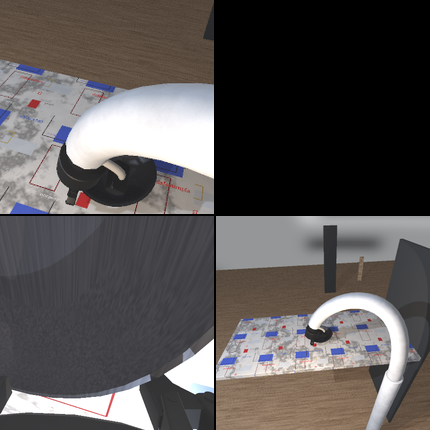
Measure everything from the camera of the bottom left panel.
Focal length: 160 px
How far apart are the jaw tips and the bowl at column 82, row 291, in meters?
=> 0.049
